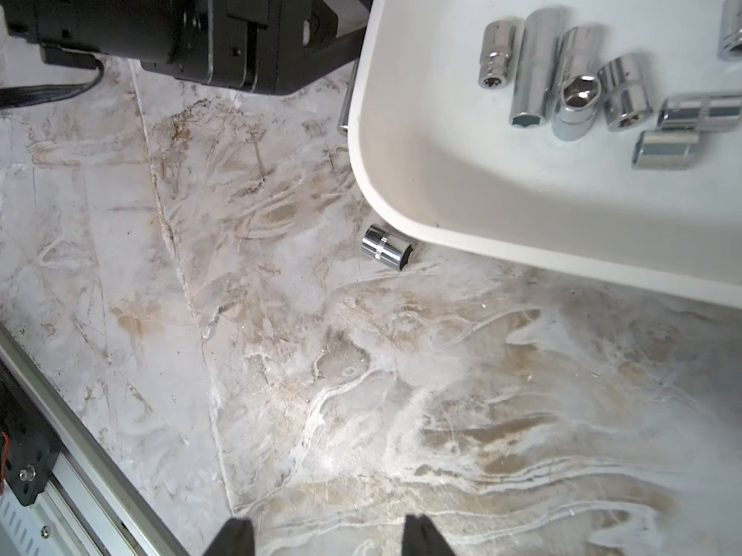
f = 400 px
Does the chrome socket seen at (621, 76) appear on the left or right relative to the tool tip? Return JSON.
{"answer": "right"}
Would the chrome socket seen at (621, 76) remain out ahead of the end effector after it moves 8 inches forward? Return JSON.
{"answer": false}
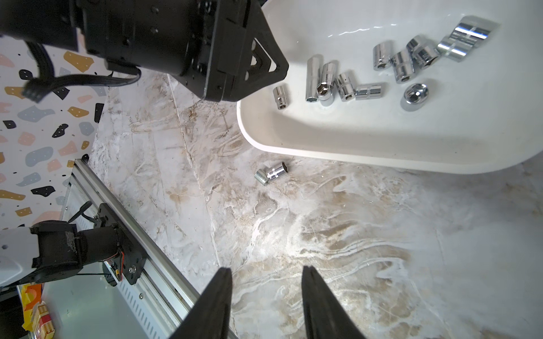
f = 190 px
Does the chrome socket seen at (421, 47) appear on the left or right relative to the tool tip? Return JSON.
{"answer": "right"}
Would the chrome socket seen at (421, 47) remain out ahead of the end effector after it moves 10 inches forward? Return JSON.
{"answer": false}
